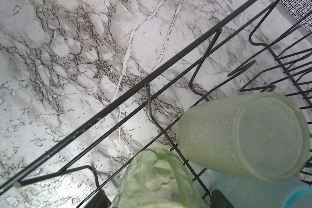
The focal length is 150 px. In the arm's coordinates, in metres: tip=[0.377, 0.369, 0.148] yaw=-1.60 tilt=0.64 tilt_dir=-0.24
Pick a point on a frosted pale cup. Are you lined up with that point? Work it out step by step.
Frosted pale cup: at (246, 135)
Spot straight below the gripper: (156, 200)
Error right in the image ≈ 0.059 m
Error up in the image ≈ 0.038 m
Image right, in the arm's axes = (cos(yaw), sin(yaw)) = (cos(-1.60), sin(-1.60)) = (-0.029, -1.000)
Image up, in the arm's axes = (-sin(yaw), cos(yaw)) = (1.000, -0.029)
Move = error right · image right + error up · image up = 0.059 · (-0.029, -1.000) + 0.038 · (1.000, -0.029) = (0.036, -0.060) m
Goal = tip + move = (0.377, 0.369) + (0.036, -0.060) = (0.413, 0.309) m
Length of the move = √(0.036² + (-0.060)²) = 0.070 m
Lined up (within 0.02 m)? 0.070 ≥ 0.02, so no
